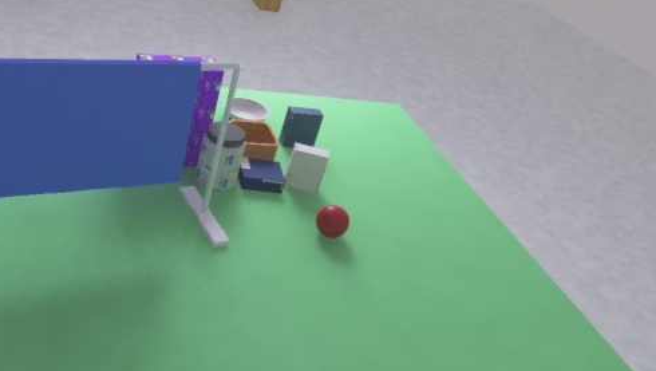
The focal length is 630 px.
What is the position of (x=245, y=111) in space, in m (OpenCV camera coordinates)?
(-0.192, -0.172, 1.458)

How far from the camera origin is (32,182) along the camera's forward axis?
85.0cm

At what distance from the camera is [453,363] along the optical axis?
38.74 inches

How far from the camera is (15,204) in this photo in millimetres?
968

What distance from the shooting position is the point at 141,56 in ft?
3.518

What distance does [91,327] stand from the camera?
0.818 meters

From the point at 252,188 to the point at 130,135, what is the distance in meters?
0.348

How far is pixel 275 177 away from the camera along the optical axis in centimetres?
121.4

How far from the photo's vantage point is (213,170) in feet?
3.386

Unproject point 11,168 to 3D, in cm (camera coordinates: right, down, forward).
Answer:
(-43.5, -2.4, 81.9)

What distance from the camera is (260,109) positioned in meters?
1.457

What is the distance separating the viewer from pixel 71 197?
3.363ft

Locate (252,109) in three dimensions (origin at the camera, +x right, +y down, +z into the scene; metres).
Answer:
(-0.177, -0.179, 1.462)
